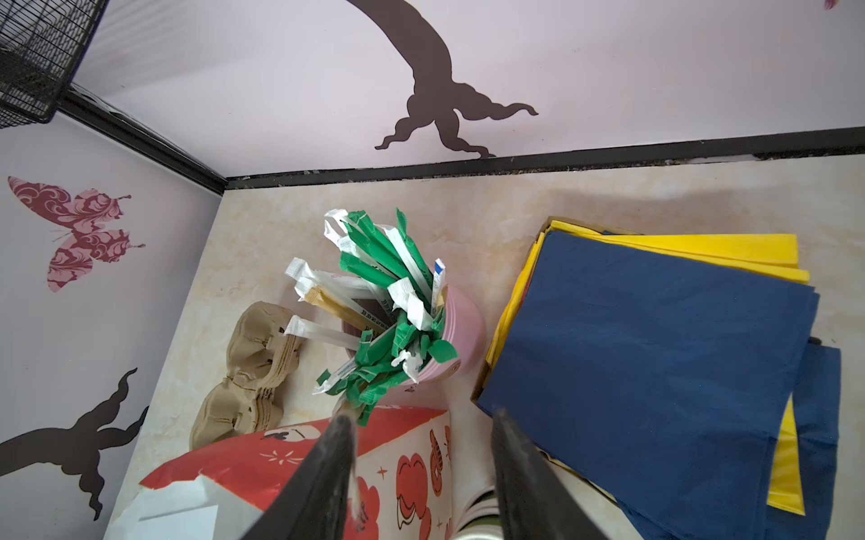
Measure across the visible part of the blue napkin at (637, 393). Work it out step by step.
Physical size ≈ 19.7 cm
Edges: (614, 495), (670, 256)
Size in the image = √((670 - 614)² + (495 - 256)²) = 245 px
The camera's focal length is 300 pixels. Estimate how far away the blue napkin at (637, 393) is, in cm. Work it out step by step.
Depth = focal length × physical size / size in the image = 300 × 19.7 / 245 = 24.1 cm
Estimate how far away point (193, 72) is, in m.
0.434
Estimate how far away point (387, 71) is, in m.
0.378
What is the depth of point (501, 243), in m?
0.403
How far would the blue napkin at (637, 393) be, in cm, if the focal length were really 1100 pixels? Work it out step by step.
Depth = focal length × physical size / size in the image = 1100 × 19.7 / 245 = 88.4 cm
